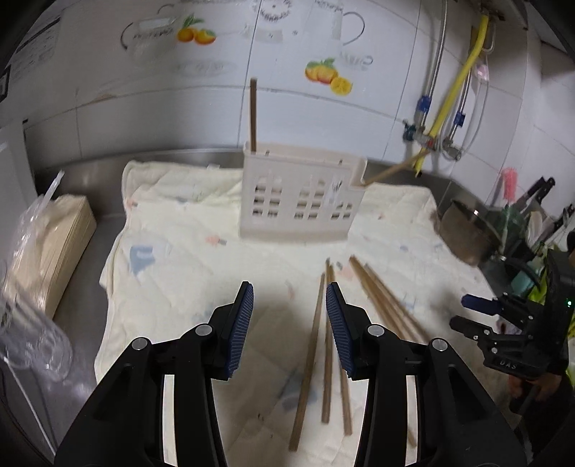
As seen in the photo, which lies farther from the camera: pixel (x=160, y=115) or pixel (x=286, y=387)?
1) pixel (x=286, y=387) 2) pixel (x=160, y=115)
=> 2) pixel (x=160, y=115)
As seen in the photo, which lies farther from the camera: pixel (x=222, y=401) or pixel (x=141, y=222)?
1) pixel (x=222, y=401) 2) pixel (x=141, y=222)
=> 2) pixel (x=141, y=222)
As seen in the photo, which lies farther from the camera: pixel (x=230, y=336) or pixel (x=333, y=149)?
1) pixel (x=230, y=336) 2) pixel (x=333, y=149)
=> 2) pixel (x=333, y=149)
